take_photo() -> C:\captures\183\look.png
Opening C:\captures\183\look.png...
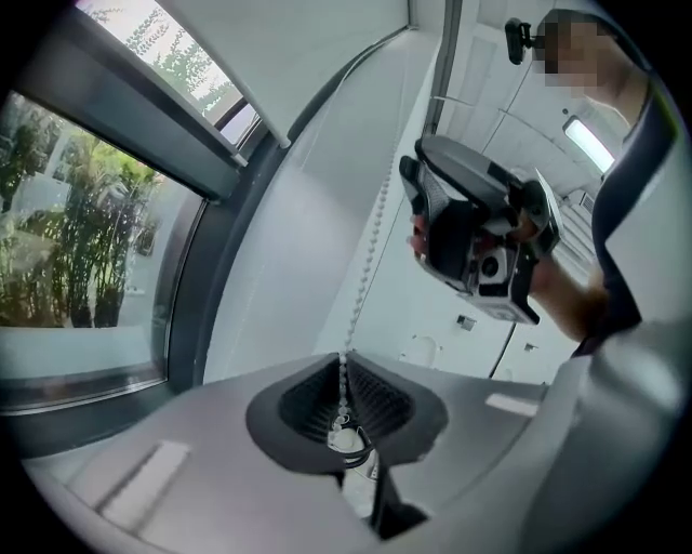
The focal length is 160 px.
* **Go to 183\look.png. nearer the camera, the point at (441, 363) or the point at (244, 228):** point at (244, 228)
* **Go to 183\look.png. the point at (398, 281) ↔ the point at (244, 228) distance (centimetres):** 152
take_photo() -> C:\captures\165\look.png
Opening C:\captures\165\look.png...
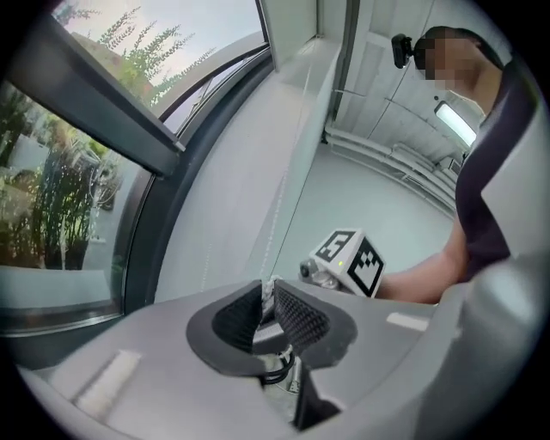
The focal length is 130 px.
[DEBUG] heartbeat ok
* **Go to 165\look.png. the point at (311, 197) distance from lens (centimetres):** 177
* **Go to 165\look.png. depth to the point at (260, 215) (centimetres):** 26
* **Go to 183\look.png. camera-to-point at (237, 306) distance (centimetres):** 29
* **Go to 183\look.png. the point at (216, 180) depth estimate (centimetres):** 24
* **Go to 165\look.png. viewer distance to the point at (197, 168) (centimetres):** 31
